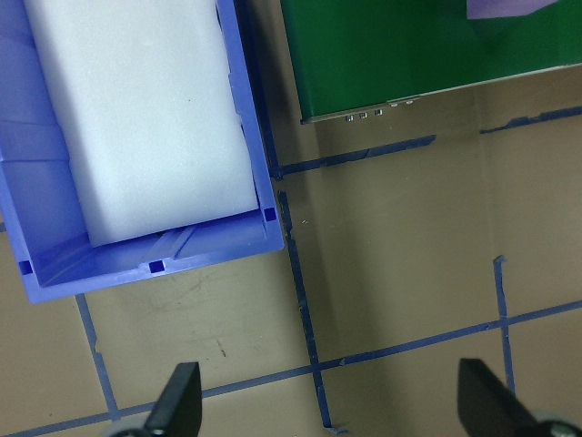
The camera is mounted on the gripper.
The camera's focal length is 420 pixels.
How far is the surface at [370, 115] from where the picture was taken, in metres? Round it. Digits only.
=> 0.46
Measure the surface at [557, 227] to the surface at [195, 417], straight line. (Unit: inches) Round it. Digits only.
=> 20
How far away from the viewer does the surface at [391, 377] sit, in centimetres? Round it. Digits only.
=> 51
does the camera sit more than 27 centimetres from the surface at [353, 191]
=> yes
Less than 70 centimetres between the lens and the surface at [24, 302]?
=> yes
